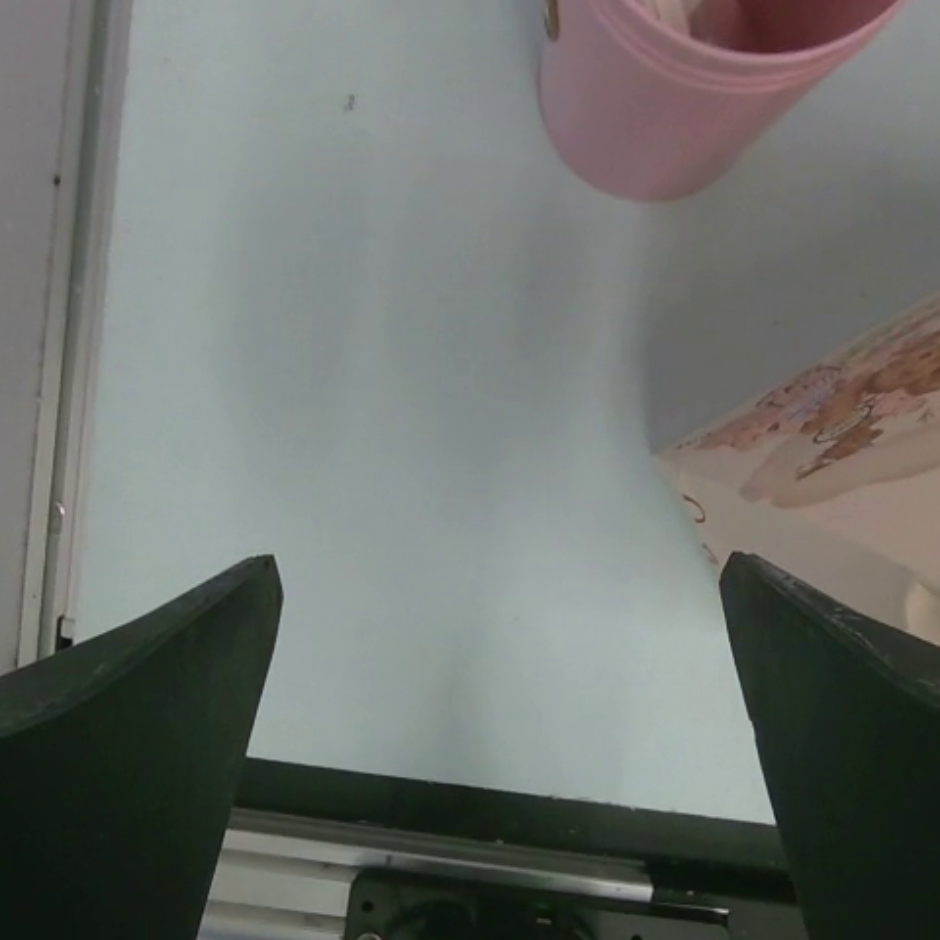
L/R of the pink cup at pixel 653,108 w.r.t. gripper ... right
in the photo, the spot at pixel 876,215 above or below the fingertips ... above
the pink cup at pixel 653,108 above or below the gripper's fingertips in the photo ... above
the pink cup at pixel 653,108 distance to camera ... 26 cm
